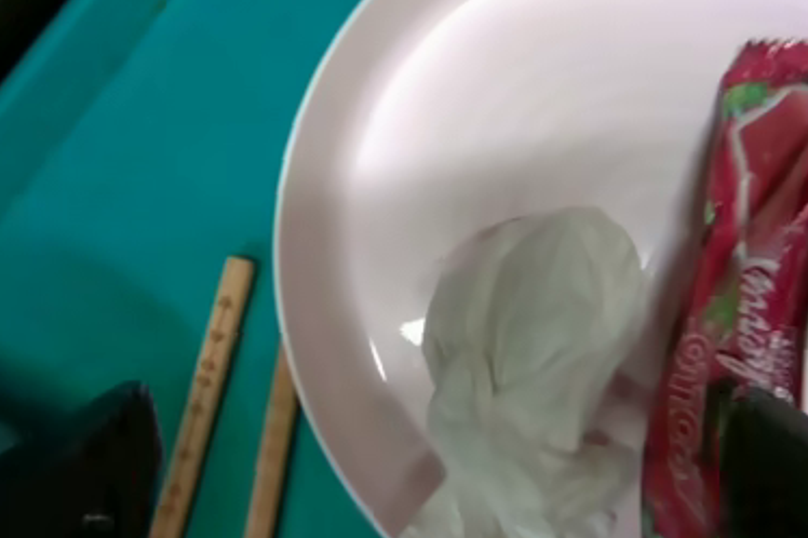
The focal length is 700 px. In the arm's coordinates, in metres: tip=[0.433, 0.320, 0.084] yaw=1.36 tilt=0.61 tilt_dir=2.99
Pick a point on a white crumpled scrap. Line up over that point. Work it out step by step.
White crumpled scrap: pixel (541, 329)
Spot straight below the gripper: (447, 381)
Error right in the image ≈ 0.018 m
Error up in the image ≈ 0.010 m
Image right, in the arm's axes = (cos(yaw), sin(yaw)) = (cos(1.36), sin(1.36)) = (0.209, 0.978)
Image up, in the arm's axes = (-sin(yaw), cos(yaw)) = (-0.978, 0.209)
Move = error right × image right + error up × image up = 0.018 × (0.209, 0.978) + 0.010 × (-0.978, 0.209) = (-0.006, 0.020) m
Target = tip + move = (0.433, 0.320) + (-0.006, 0.020) = (0.427, 0.340) m
Length of the move = √((-0.006)² + 0.020²) = 0.021 m
Lined up before moving (within 0.02 m)? 0.021 ≥ 0.02, so no
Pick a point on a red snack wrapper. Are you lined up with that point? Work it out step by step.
Red snack wrapper: pixel (768, 256)
Spot straight below the gripper: (447, 381)
Error right in the image ≈ 0.065 m
Error up in the image ≈ 0.025 m
Image right, in the arm's axes = (cos(yaw), sin(yaw)) = (cos(1.36), sin(1.36)) = (0.209, 0.978)
Image up, in the arm's axes = (-sin(yaw), cos(yaw)) = (-0.978, 0.209)
Move = error right × image right + error up × image up = 0.065 × (0.209, 0.978) + 0.025 × (-0.978, 0.209) = (-0.011, 0.069) m
Target = tip + move = (0.433, 0.320) + (-0.011, 0.069) = (0.422, 0.389) m
Length of the move = √((-0.011)² + 0.069²) = 0.070 m
Lined up (within 0.02 m)? 0.070 ≥ 0.02, so no
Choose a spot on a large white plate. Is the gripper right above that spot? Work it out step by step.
Large white plate: pixel (551, 61)
Spot straight below the gripper: (447, 381)
Error right in the image ≈ 0.025 m
Error up in the image ≈ 0.075 m
Image right, in the arm's axes = (cos(yaw), sin(yaw)) = (cos(1.36), sin(1.36)) = (0.209, 0.978)
Image up, in the arm's axes = (-sin(yaw), cos(yaw)) = (-0.978, 0.209)
Move = error right × image right + error up × image up = 0.025 × (0.209, 0.978) + 0.075 × (-0.978, 0.209) = (-0.068, 0.040) m
Target = tip + move = (0.433, 0.320) + (-0.068, 0.040) = (0.365, 0.360) m
Length of the move = √((-0.068)² + 0.040²) = 0.079 m
Lined up (within 0.02 m)? 0.079 ≥ 0.02, so no
